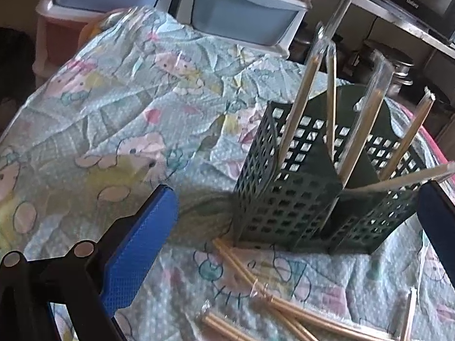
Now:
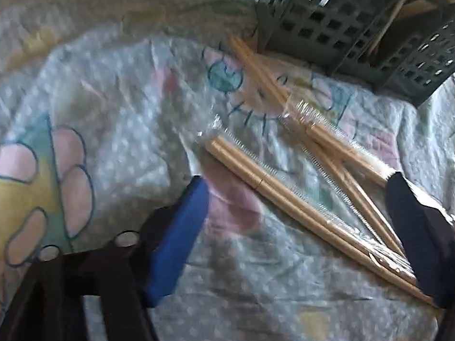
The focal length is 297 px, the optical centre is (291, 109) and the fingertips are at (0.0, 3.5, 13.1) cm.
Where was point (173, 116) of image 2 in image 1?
[180, 301]
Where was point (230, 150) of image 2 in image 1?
[217, 321]
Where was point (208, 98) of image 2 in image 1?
[201, 286]
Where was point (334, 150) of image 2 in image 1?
[289, 312]
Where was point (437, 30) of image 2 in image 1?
[370, 210]
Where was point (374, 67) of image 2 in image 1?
[325, 240]
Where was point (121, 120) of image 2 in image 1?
[148, 307]
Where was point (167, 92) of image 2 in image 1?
[174, 285]
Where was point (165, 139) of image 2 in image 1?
[177, 316]
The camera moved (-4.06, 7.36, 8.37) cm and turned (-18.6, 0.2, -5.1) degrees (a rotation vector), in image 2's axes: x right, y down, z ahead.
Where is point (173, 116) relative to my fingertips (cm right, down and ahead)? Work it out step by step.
Match in image 1: (180, 301)
Lens distortion: too large to triangulate
Depth by eye ≈ 13.8 cm
Right of the camera ≈ -5.9 cm
Down from the camera ≈ 0.4 cm
Offset = (right, down, depth) − fingertips = (-5.9, 0.4, 13.8) − (0.0, 3.5, 13.1) = (-5.9, -3.1, 0.7) cm
Would the fingertips close on that exact spot? no
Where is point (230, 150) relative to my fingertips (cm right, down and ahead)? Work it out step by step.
Match in image 1: (217, 321)
Lens distortion: too large to triangulate
Depth by eye ≈ 14.2 cm
Right of the camera = (x − centre x) × depth ÷ focal length = (230 − 291) × 14.2 ÷ 297 = -2.9 cm
Down from the camera = (y − centre y) × depth ÷ focal length = (150 − 109) × 14.2 ÷ 297 = 2.0 cm
Offset = (right, down, depth) − fingertips = (-2.9, 2.0, 14.2) − (0.0, 3.5, 13.1) = (-2.9, -1.5, 1.1) cm
Would the fingertips close on that exact spot? no
